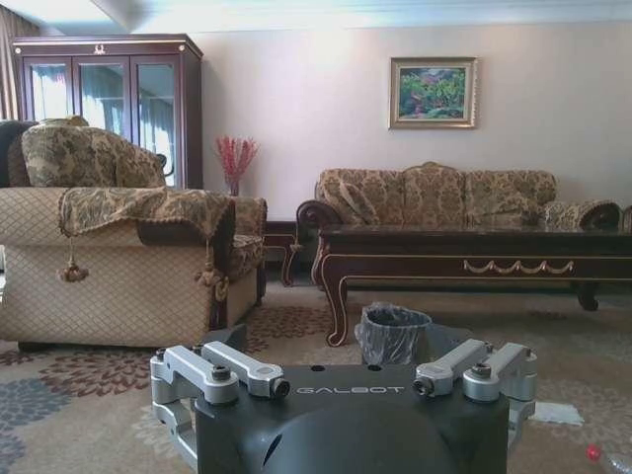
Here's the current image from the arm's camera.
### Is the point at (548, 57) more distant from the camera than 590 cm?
no

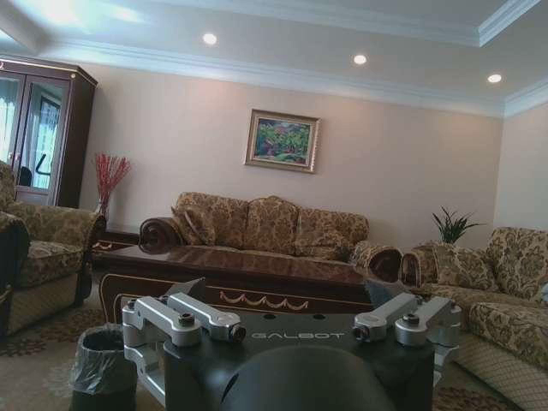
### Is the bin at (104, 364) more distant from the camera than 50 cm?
yes

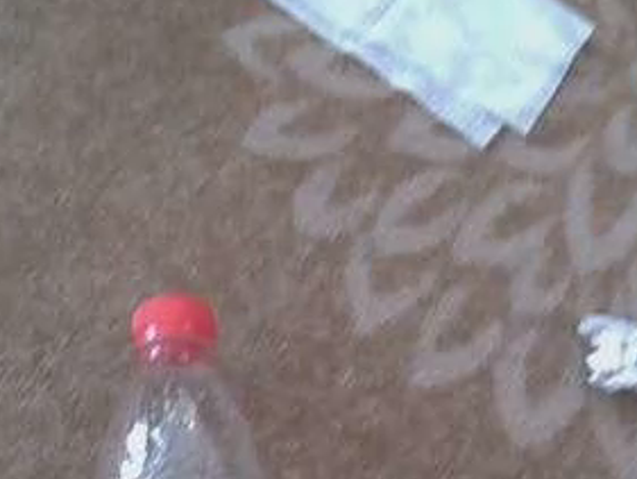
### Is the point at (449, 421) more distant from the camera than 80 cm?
no

